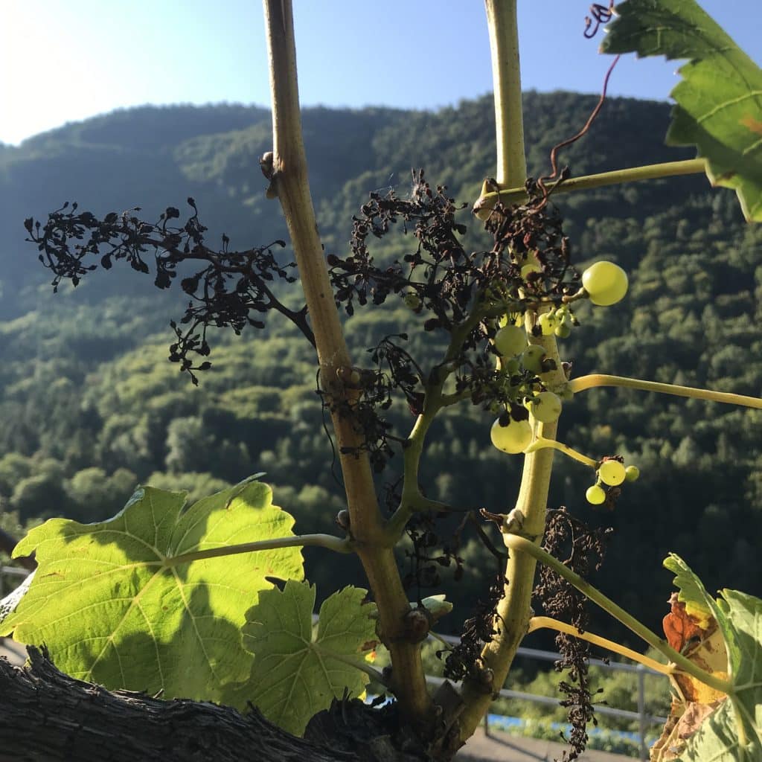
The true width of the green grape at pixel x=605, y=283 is 1.3 cm.
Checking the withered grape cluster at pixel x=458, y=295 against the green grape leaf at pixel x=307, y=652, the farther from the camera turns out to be the green grape leaf.
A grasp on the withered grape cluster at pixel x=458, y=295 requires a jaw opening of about 6.9 cm.
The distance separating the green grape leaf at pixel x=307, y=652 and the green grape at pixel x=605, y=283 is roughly 18.1 cm.
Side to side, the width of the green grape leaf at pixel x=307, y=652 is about 5.0 cm.
